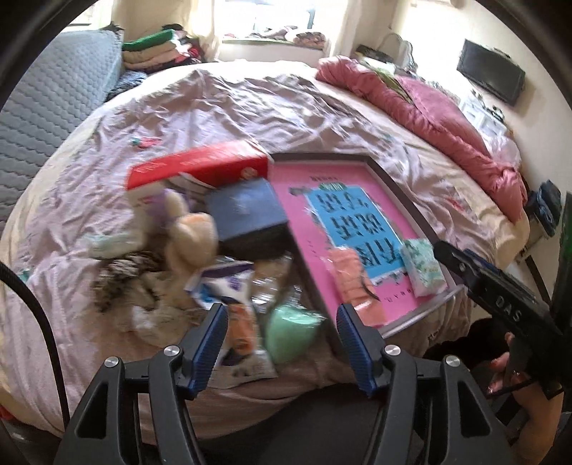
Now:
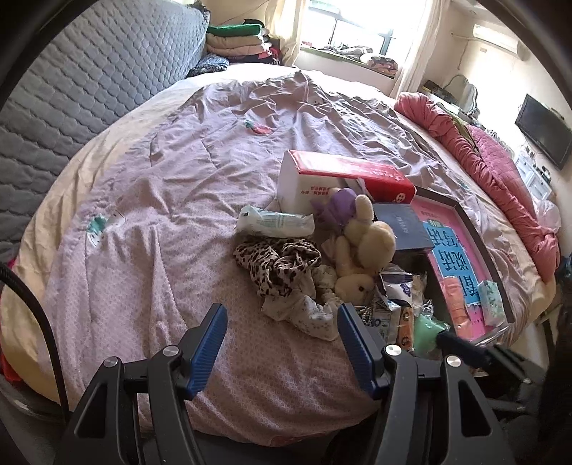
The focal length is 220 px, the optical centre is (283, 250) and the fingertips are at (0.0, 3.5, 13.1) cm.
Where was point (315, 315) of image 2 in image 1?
[138, 325]
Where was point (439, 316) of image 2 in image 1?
[314, 304]
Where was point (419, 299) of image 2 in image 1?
[269, 289]
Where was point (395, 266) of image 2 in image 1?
[224, 257]
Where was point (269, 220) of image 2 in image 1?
[102, 244]
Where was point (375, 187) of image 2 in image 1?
[206, 174]
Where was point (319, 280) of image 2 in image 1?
[152, 288]
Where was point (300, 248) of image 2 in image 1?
[110, 267]
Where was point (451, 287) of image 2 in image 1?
[340, 262]
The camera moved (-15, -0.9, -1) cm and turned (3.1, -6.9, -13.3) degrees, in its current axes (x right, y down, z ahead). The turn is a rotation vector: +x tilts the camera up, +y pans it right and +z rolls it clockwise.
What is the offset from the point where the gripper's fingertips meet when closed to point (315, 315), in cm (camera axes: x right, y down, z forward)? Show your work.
In image 1: (138, 325)
Lens distortion: too large to triangulate
Depth ≈ 18.2 cm
Right of the camera ≈ 2.7 cm
Down from the camera ≈ 5.6 cm
From the fingertips = (right, down, depth) − fingertips = (2.7, 5.6, 18.2) − (0.0, 3.5, 13.1) = (2.7, 2.1, 5.1) cm
Between the fingers? no
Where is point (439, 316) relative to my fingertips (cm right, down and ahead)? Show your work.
In image 1: (314, 304)
Lens distortion: too large to triangulate
Depth ≈ 21.0 cm
Right of the camera ≈ 18.9 cm
Down from the camera ≈ 8.1 cm
From the fingertips = (right, down, depth) − fingertips = (18.9, 8.1, 21.0) − (0.0, 3.5, 13.1) = (18.9, 4.6, 7.9) cm
Between the fingers? no
